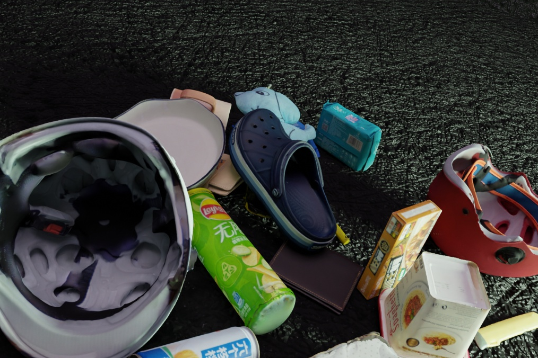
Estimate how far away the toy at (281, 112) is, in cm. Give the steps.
Edges: (234, 93), (316, 136)
Physical span across the view ≈ 16.7 cm
Span in pixels = √((316 − 234)² + (136 − 93)²) = 93 px
Focal length ≈ 490 px
Distance = focal length × physical span / span in pixels = 490 × 16.7 / 93 = 88.0 cm
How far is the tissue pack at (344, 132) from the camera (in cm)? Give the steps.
Edges: (318, 121), (376, 155)
Physical span across the view ≈ 12.9 cm
Span in pixels = √((376 − 318)² + (155 − 121)²) = 67 px
Distance = focal length × physical span / span in pixels = 490 × 12.9 / 67 = 94.3 cm
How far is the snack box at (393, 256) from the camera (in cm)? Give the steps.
Edges: (422, 202), (369, 299)
Physical span across the view ≈ 15.2 cm
Span in pixels = √((422 − 369)² + (299 − 202)²) = 111 px
Distance = focal length × physical span / span in pixels = 490 × 15.2 / 111 = 67.1 cm
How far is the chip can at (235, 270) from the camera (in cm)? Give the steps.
Edges: (188, 191), (289, 316)
Physical span across the view ≈ 21.3 cm
Span in pixels = √((289 − 188)² + (316 − 191)²) = 161 px
Distance = focal length × physical span / span in pixels = 490 × 21.3 / 161 = 64.8 cm
